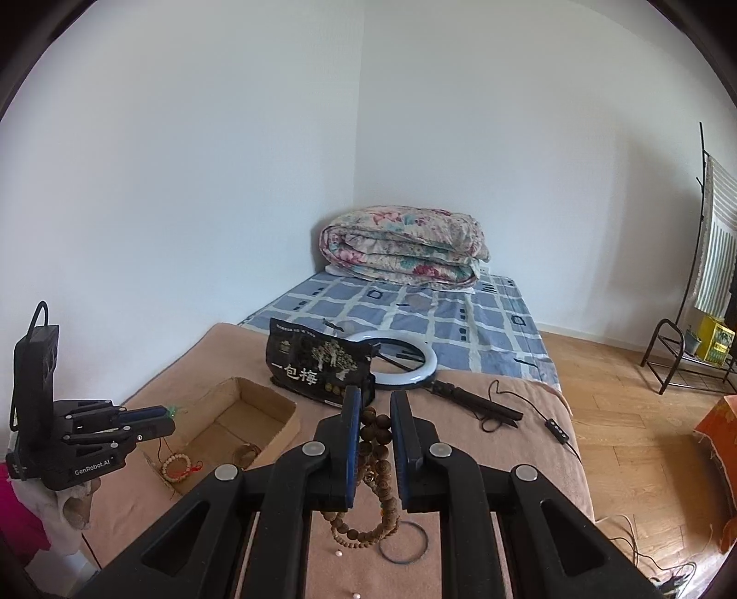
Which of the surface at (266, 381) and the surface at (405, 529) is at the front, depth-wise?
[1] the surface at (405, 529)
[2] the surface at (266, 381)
[1] the surface at (405, 529)
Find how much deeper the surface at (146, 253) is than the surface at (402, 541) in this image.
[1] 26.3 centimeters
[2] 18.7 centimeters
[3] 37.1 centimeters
[2] 18.7 centimeters
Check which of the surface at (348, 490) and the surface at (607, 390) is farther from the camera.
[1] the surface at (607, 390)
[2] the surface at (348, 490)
[1] the surface at (607, 390)
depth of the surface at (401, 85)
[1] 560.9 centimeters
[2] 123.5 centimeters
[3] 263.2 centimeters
[2] 123.5 centimeters
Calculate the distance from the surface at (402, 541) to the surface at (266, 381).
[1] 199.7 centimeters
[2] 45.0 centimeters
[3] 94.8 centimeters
[2] 45.0 centimeters
